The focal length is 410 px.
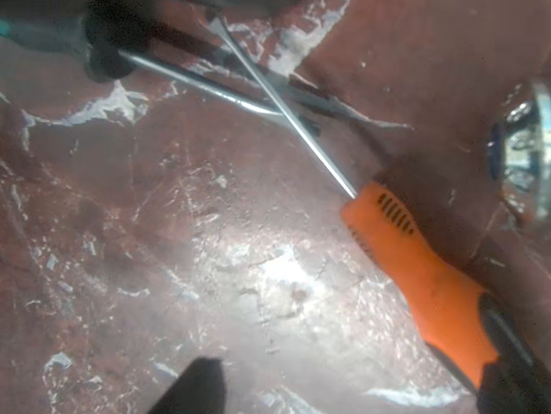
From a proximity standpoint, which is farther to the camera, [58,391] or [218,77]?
[58,391]

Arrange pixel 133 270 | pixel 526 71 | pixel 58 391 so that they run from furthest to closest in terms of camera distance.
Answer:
pixel 58 391, pixel 133 270, pixel 526 71

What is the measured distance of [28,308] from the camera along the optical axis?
21.9 centimetres

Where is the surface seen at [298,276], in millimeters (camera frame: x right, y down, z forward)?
(10, 23, 160)

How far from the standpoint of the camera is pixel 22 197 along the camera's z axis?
206mm

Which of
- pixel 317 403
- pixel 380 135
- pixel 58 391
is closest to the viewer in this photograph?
pixel 380 135

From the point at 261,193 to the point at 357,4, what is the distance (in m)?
0.07

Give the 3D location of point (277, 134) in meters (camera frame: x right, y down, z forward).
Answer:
(0.001, -0.025, 0.150)

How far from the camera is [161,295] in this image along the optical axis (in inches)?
7.38

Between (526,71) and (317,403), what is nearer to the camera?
(526,71)

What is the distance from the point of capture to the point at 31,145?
0.649 feet

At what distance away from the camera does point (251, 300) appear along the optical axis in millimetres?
170

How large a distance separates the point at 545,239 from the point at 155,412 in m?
0.12

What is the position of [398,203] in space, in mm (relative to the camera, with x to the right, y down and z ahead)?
(38, -1, 123)

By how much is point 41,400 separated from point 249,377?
0.365 feet

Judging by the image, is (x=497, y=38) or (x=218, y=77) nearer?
(x=497, y=38)

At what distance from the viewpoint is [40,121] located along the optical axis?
193mm

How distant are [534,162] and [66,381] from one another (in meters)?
0.22

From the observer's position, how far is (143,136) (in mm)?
174

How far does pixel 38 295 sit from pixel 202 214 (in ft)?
0.31

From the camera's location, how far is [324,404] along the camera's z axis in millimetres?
168

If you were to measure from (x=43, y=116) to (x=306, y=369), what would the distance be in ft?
0.48

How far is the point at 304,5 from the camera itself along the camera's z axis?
0.14 m
